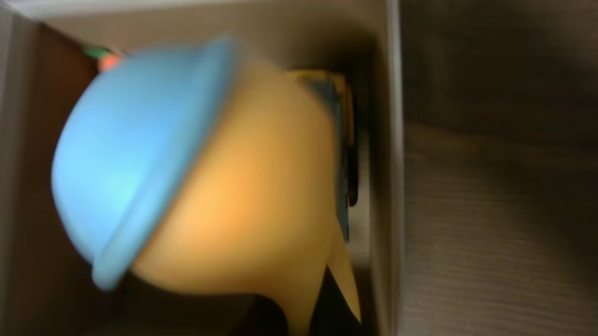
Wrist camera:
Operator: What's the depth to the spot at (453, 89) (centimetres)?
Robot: Roughly 20.8 centimetres.
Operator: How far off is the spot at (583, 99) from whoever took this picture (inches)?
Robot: That's 7.7 inches.
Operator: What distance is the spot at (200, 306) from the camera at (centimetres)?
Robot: It's roughly 21.7 centimetres from the lens.
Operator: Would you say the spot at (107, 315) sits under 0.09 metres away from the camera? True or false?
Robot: false
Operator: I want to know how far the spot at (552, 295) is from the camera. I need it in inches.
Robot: About 7.4 inches from the camera.
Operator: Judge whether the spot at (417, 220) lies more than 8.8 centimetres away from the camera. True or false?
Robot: true
